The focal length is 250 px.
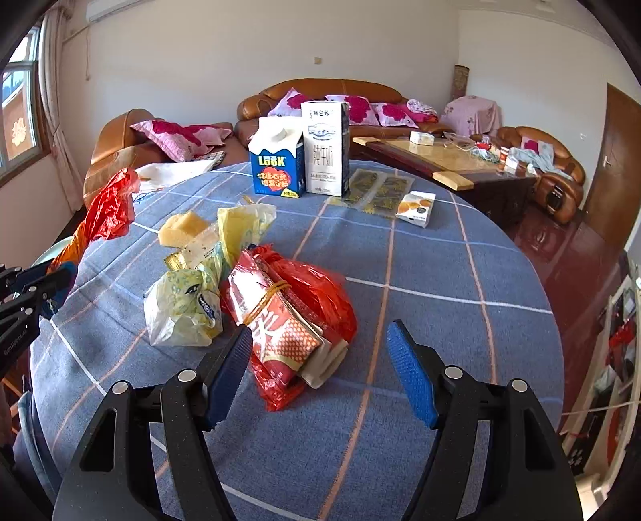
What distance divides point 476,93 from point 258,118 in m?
3.551

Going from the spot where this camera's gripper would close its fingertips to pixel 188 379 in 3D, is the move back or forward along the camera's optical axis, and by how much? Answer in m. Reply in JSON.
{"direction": "back", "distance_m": 0.061}

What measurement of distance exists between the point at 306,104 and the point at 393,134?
2.112 meters

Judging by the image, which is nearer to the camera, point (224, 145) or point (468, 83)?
point (224, 145)

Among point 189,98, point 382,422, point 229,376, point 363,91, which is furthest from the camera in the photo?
point 363,91

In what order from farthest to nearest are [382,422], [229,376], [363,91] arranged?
1. [363,91]
2. [382,422]
3. [229,376]

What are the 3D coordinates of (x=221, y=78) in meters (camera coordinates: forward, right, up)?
(1.857, -0.972, 1.869)

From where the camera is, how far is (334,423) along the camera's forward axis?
121mm

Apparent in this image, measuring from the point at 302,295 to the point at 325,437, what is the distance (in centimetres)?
8.9

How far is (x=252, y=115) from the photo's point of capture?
1.947 meters

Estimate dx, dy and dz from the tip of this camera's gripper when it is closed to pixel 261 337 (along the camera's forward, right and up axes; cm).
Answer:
(1.0, -3.4, -0.7)

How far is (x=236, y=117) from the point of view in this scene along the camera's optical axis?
2181 mm

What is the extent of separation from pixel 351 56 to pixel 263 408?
10.868 feet

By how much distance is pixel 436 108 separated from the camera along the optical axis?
9.951 ft

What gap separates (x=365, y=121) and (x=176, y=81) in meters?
1.957

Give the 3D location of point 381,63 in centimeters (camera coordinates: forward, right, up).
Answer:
(234.0, 82.7, 257.6)

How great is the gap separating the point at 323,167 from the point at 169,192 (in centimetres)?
26.1

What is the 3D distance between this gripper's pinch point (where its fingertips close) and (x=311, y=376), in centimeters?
2.5

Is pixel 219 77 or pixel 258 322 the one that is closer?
pixel 258 322

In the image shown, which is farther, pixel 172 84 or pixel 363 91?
pixel 363 91

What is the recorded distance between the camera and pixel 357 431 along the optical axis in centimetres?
11.6

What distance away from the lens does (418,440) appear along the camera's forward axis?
0.107 metres

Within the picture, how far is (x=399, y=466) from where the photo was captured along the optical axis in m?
0.096

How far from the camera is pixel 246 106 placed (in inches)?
76.37

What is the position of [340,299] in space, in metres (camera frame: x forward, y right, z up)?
(0.158, 0.015, -0.023)

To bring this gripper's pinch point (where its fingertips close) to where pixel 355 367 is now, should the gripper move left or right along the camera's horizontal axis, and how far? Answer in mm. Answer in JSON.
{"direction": "right", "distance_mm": 24}

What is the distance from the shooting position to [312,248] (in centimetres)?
24.7
